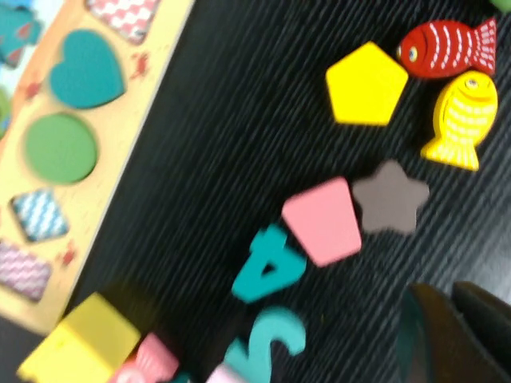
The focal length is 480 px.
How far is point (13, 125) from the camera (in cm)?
23.9
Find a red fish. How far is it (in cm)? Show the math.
Location: (445, 49)
Endpoints: (397, 50), (496, 47)
Size in the image = √((496 - 397)² + (50 - 47)²) = 99 px
Physical size ≈ 4.0 cm
Depth = focal length · physical size / size in the image = 480 · 4.0 / 99 = 19.4 cm
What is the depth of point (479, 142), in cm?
22.0
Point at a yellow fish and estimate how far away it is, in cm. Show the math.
Location: (458, 119)
Endpoints: (448, 164), (477, 71)
Size in the image = √((477 - 448)² + (164 - 71)²) = 97 px
Physical size ≈ 4.0 cm
Depth = focal length · physical size / size in the image = 480 · 4.0 / 97 = 19.8 cm
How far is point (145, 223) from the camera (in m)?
0.245
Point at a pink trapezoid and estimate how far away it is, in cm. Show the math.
Location: (322, 220)
Endpoints: (310, 189), (341, 259)
Size in the image = √((341 - 310)² + (259 - 189)²) = 77 px
Physical size ≈ 3.6 cm
Depth = focal length · physical size / size in the image = 480 · 3.6 / 77 = 22.4 cm
